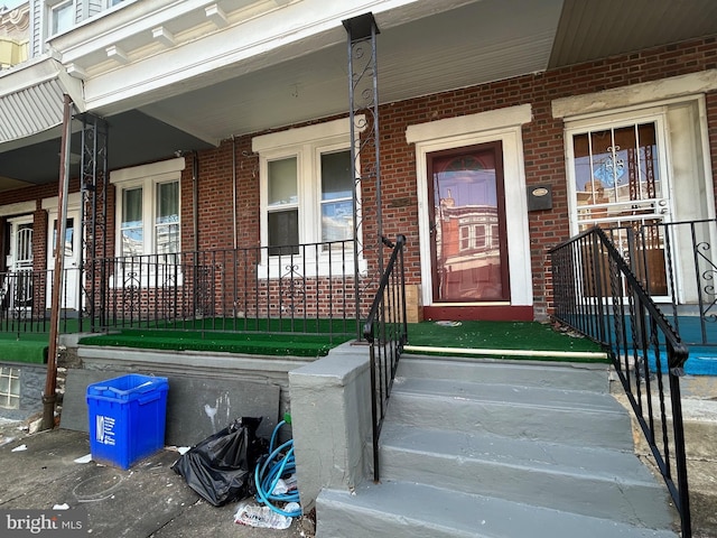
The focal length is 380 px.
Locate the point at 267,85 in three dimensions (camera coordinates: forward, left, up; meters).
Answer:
(4.46, 1.08, 2.16)

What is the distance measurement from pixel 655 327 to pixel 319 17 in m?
3.16

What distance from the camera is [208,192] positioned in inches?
238

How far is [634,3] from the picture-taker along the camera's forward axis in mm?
3275

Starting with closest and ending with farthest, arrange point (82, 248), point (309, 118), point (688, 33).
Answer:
1. point (688, 33)
2. point (82, 248)
3. point (309, 118)

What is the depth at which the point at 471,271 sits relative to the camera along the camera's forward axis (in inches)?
183

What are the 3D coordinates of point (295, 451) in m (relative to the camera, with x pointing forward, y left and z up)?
(2.15, 0.36, -1.04)

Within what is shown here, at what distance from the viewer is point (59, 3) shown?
481 centimetres

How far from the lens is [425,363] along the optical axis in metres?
2.72

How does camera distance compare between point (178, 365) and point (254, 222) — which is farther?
point (254, 222)

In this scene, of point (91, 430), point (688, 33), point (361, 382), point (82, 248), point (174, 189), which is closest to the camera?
point (361, 382)

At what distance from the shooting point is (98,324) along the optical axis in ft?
16.5

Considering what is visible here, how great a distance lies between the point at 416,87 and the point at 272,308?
3526 mm

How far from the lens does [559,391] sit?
2.34 meters

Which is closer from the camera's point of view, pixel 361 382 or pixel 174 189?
pixel 361 382

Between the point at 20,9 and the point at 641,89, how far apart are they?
9360 mm

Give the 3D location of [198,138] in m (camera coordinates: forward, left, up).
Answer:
(5.66, 2.39, 1.95)

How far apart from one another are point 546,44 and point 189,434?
16.4ft

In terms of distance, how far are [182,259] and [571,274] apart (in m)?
5.38

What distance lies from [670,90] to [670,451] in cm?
366

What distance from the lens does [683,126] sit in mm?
4008

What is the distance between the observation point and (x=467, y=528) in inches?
67.4

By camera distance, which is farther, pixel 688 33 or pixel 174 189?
pixel 174 189
